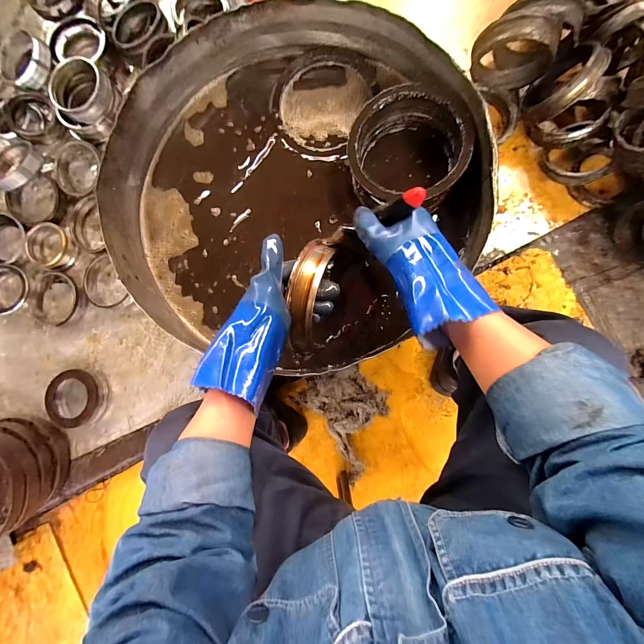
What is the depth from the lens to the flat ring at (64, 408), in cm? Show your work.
Opposite edges: (43, 399), (108, 399)
True span across the view ≈ 16.7 cm
Apparent span = 108 − 43 = 65 px
Focal length ≈ 310 px
Distance = focal length × true span / apparent span = 310 × 16.7 / 65 = 79.6 cm
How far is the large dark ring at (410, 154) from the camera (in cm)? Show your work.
Opposite edges: (347, 145), (474, 145)
True span across the view ≈ 20.2 cm
Apparent span = 474 − 347 = 127 px
Distance = focal length × true span / apparent span = 310 × 20.2 / 127 = 49.3 cm
